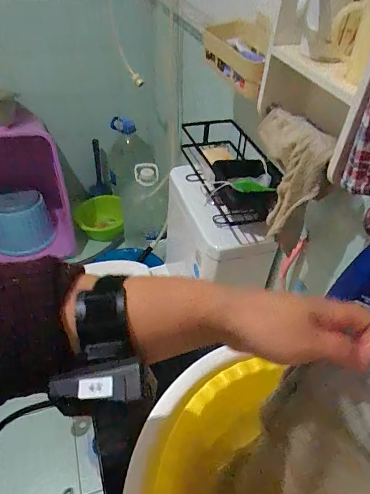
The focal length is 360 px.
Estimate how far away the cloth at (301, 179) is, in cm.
60.9
